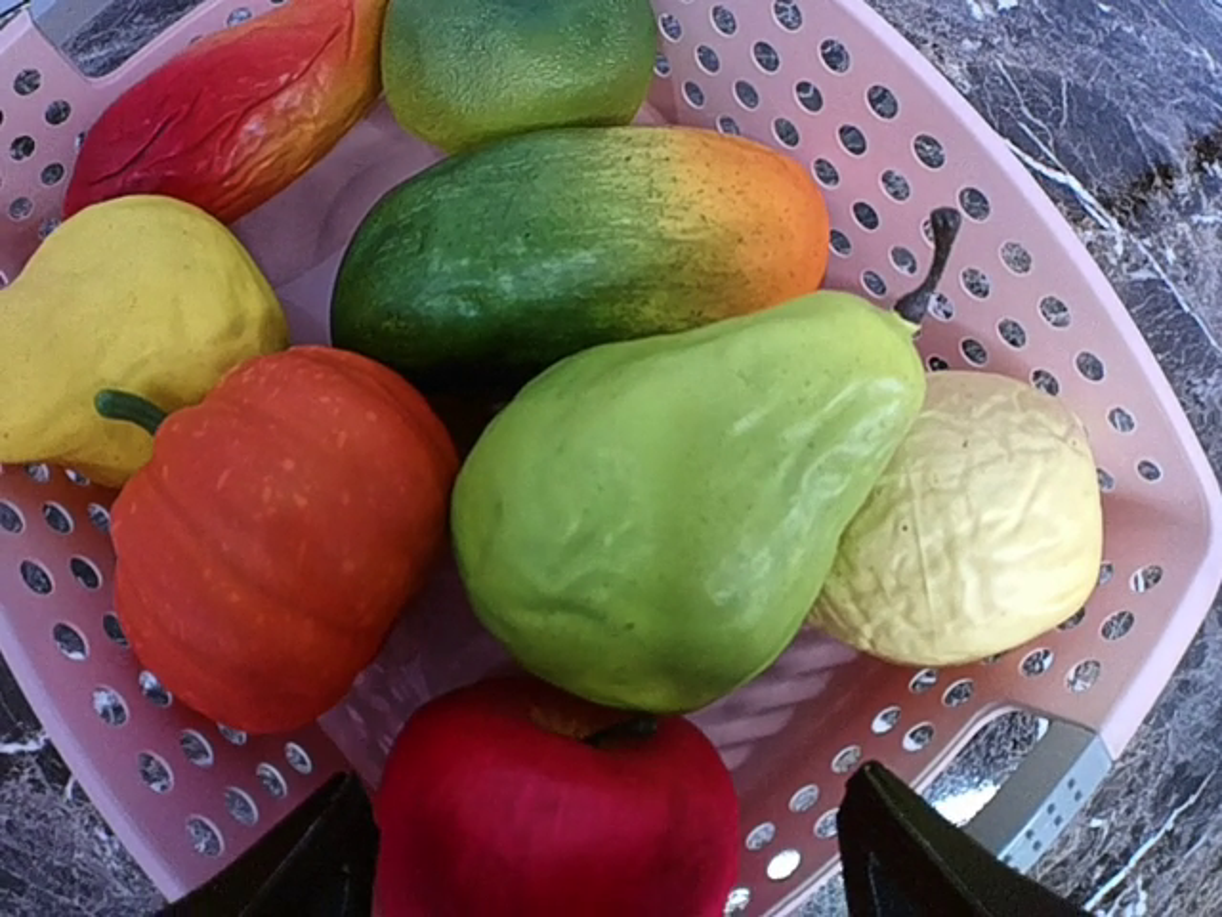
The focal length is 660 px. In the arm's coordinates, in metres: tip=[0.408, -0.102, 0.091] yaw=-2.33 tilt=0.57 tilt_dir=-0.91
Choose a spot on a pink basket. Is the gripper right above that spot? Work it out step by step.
Pink basket: pixel (812, 77)
Going straight down, the gripper lands at: (610, 808)
Offset right in the image ≈ 0.050 m
Offset up in the image ≈ 0.144 m
Image right, in the arm's axes = (cos(yaw), sin(yaw)) = (cos(-2.33), sin(-2.33)) = (-0.688, -0.725)
Image up, in the arm's axes = (-sin(yaw), cos(yaw)) = (0.725, -0.688)
Move = offset right * image right + offset up * image up = 0.050 * (-0.688, -0.725) + 0.144 * (0.725, -0.688) = (0.070, -0.135) m
Goal = tip + move = (0.408, -0.102) + (0.070, -0.135) = (0.478, -0.237) m
Length of the move = sqrt(0.070^2 + (-0.135)^2) = 0.152 m
Lined up (within 0.02 m)? 0.152 >= 0.02, so no
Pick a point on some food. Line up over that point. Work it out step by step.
Food: pixel (277, 530)
Going straight down, the gripper lands at: (610, 808)
Offset right in the image ≈ -0.051 m
Offset up in the image ≈ 0.044 m
Image right, in the arm's axes = (cos(yaw), sin(yaw)) = (cos(-2.33), sin(-2.33)) = (-0.688, -0.725)
Image up, in the arm's axes = (-sin(yaw), cos(yaw)) = (0.725, -0.688)
Move = offset right * image right + offset up * image up = -0.051 * (-0.688, -0.725) + 0.044 * (0.725, -0.688) = (0.067, 0.007) m
Goal = tip + move = (0.408, -0.102) + (0.067, 0.007) = (0.475, -0.095) m
Length of the move = sqrt(0.067^2 + 0.007^2) = 0.067 m
Lined up before moving (within 0.02 m)? 0.067 >= 0.02, so no
